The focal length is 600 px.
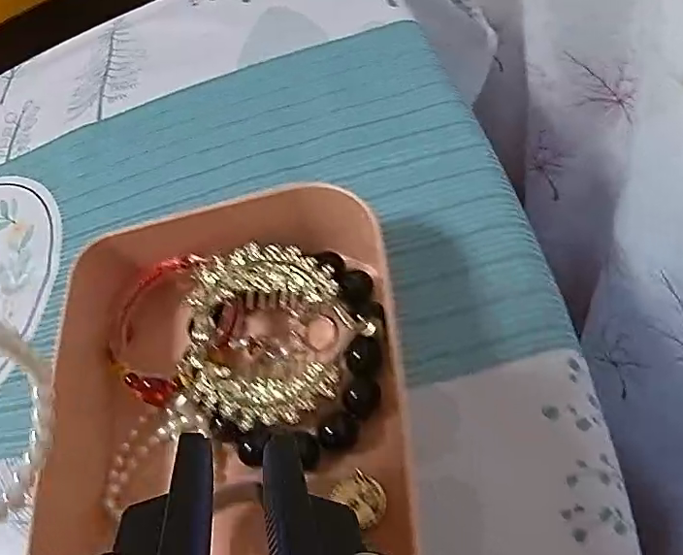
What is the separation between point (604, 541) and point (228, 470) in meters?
0.14

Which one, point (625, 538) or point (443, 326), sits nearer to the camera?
point (625, 538)

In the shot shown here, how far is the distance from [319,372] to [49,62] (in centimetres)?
40.2

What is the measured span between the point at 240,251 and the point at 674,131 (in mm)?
218

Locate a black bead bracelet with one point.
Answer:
[353, 381]

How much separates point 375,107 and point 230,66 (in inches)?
4.50

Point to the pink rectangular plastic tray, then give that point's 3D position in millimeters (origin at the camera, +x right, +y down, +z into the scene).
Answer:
(392,323), at (16, 14, 182)

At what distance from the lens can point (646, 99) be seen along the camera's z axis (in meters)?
0.28

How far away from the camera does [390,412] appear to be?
0.21 metres

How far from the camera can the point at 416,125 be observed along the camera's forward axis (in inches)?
11.59

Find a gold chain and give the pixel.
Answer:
[266,323]

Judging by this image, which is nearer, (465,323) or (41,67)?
(465,323)

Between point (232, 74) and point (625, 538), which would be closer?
point (625, 538)

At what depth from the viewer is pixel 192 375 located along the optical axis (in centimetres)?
21.2

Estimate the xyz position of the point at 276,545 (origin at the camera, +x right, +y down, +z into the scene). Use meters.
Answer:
(-0.009, 0.042, 0.086)

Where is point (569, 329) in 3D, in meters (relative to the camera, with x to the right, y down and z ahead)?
(0.089, 0.019, 0.219)

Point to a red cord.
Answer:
(154, 304)

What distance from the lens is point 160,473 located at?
215 mm

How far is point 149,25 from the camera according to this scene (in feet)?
1.41

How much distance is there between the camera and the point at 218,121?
333 millimetres

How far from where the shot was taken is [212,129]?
330 millimetres
